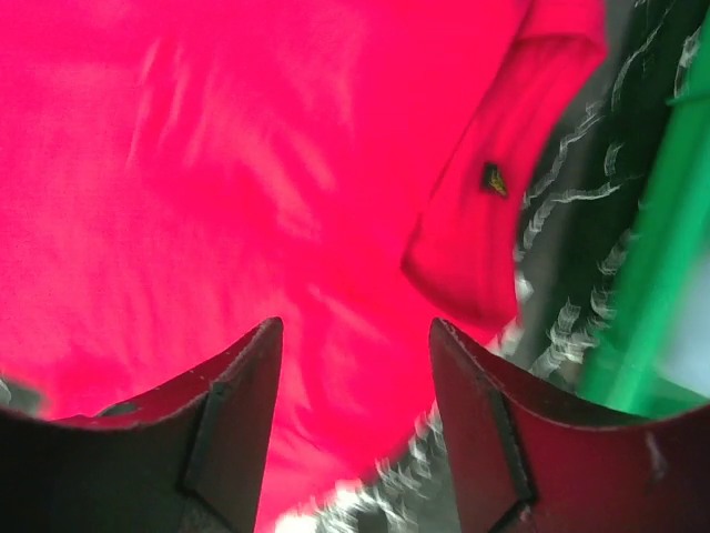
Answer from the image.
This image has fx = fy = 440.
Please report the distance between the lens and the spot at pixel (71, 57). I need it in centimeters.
25.2
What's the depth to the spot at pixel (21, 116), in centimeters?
26.3
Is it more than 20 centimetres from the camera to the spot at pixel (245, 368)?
no
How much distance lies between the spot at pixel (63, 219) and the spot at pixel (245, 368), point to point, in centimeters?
24.3
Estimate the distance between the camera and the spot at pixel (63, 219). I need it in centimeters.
27.5
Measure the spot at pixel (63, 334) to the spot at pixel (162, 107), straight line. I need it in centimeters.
16.9
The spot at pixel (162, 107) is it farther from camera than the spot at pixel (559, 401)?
yes
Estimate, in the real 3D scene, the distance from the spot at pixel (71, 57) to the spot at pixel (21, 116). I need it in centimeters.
4.9
